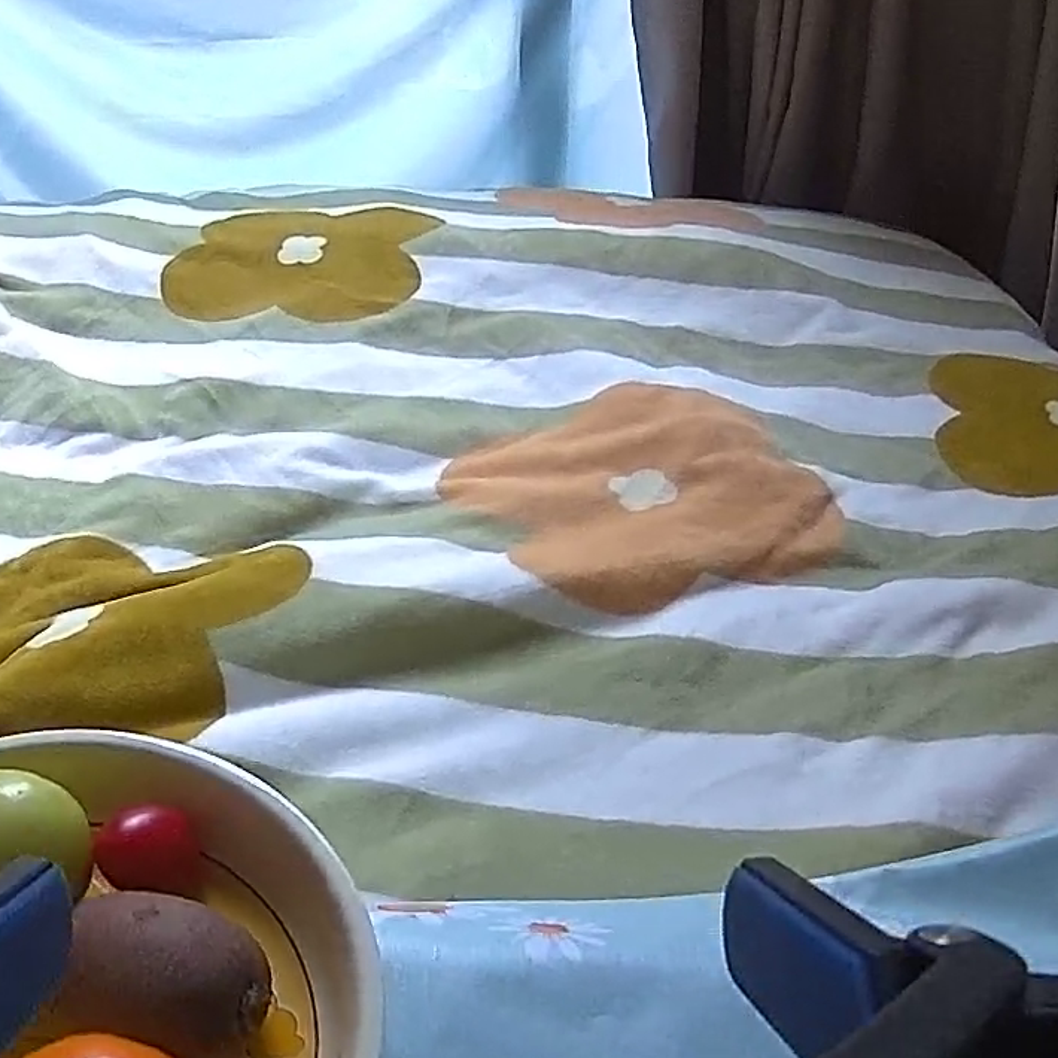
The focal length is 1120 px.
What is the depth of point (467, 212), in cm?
114.6
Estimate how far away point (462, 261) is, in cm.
105.2
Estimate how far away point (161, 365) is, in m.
0.964
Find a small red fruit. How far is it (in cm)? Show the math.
Pixel: (148, 845)
Endpoints: (94, 850), (203, 850)
Apparent size = 203 - 94 = 109 px
Physical size ~ 3.4 cm
Depth = focal length * physical size / apparent size = 1120 * 3.4 / 109 = 34.9 cm
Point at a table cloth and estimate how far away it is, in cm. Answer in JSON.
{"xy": [566, 1006], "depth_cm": 31.5}
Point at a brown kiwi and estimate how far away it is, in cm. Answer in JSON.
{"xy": [160, 966], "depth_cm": 28.5}
